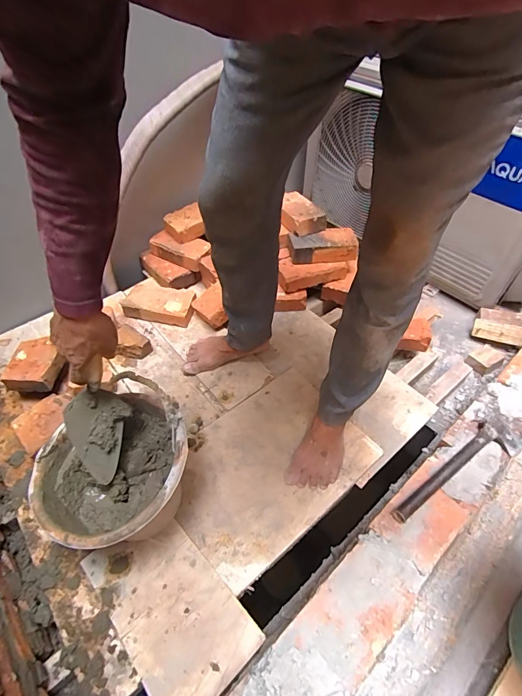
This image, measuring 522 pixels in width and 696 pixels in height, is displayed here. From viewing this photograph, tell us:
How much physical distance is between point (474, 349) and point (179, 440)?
89.1 centimetres

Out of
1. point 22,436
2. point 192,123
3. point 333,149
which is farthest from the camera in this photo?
point 333,149

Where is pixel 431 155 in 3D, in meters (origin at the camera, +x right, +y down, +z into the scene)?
(0.192, -0.217, 0.420)

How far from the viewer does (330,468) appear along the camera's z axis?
2.444ft

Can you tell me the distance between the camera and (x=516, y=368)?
775 mm

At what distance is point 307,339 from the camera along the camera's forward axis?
1010 mm

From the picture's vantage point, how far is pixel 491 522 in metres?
0.656

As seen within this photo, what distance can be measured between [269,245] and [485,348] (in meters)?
0.728

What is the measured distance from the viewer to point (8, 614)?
0.530 m

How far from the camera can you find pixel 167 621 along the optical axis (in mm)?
578

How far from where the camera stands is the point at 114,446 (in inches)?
23.72

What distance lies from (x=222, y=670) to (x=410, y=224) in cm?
68.4

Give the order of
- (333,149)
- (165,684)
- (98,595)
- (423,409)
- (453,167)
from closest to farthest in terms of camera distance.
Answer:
(453,167), (165,684), (98,595), (423,409), (333,149)

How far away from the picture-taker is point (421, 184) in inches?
17.12

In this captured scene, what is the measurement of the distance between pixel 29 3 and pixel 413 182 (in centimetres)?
38.8

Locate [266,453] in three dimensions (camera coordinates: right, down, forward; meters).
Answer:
(0.012, 0.227, 0.784)

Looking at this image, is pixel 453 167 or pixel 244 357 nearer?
pixel 453 167

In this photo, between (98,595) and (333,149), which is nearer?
(98,595)

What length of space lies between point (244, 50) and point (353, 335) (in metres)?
0.426

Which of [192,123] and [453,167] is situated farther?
[192,123]

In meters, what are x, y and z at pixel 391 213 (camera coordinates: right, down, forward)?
(0.166, -0.170, 0.470)

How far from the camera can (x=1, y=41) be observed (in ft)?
0.965

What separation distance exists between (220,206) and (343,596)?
23.25 inches
